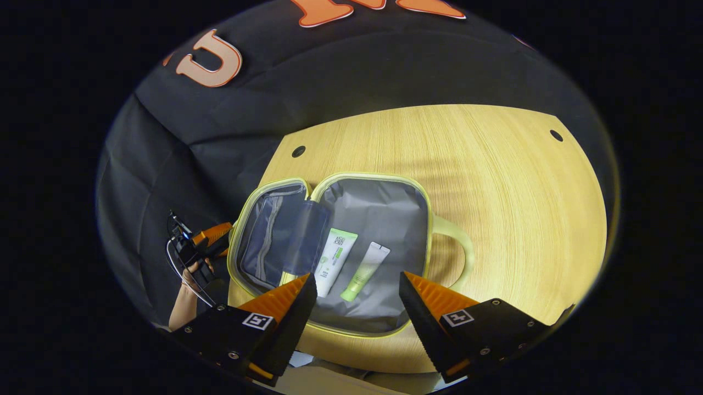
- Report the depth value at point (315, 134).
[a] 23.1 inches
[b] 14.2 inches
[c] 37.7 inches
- [a]
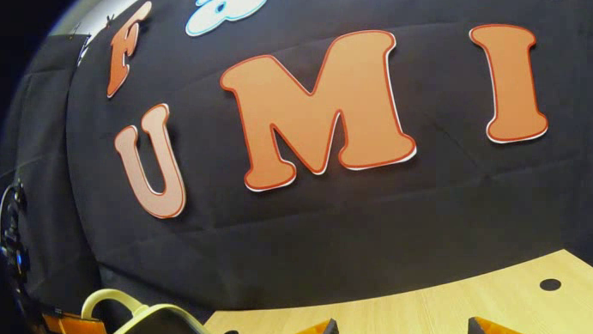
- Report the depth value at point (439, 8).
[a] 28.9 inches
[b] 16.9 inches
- [b]
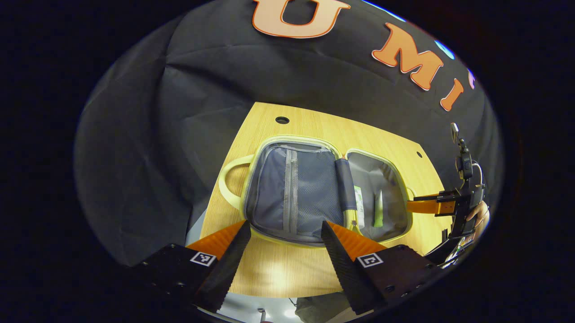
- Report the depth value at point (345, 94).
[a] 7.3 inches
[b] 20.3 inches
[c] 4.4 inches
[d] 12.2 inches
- [b]
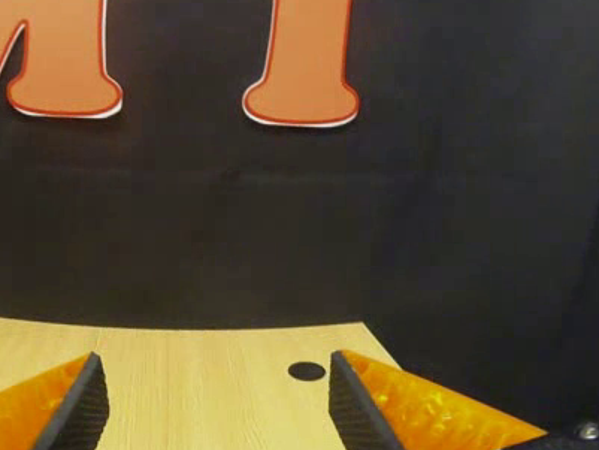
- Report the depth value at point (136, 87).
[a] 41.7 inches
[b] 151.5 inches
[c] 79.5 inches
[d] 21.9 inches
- [d]
